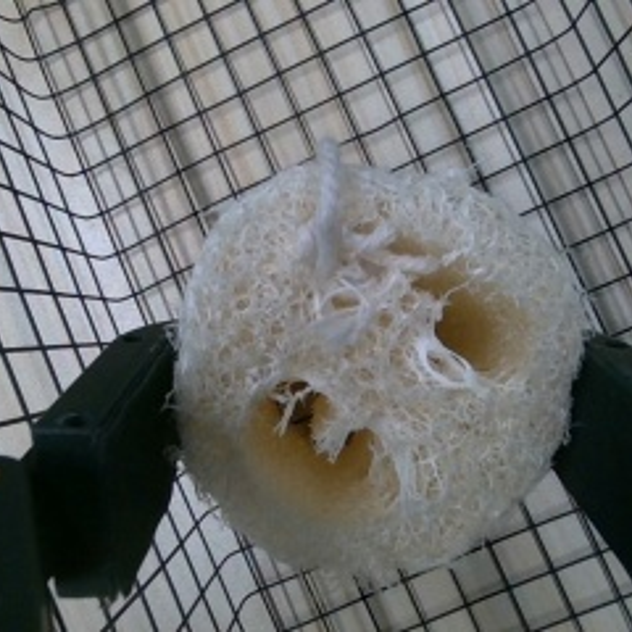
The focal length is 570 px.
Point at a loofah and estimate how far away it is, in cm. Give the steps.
Location: (383, 319)
Edges: (321, 566), (425, 177)
Size in the image = √((425 - 321)² + (566 - 177)²) = 403 px
Physical size ≈ 5.0 cm
Distance = focal length × physical size / size in the image = 570 × 5.0 / 403 = 7.1 cm
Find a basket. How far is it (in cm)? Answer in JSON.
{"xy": [53, 125], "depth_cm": 17.3}
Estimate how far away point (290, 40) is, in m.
0.166
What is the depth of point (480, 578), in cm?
15.7
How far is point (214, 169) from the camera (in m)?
0.167
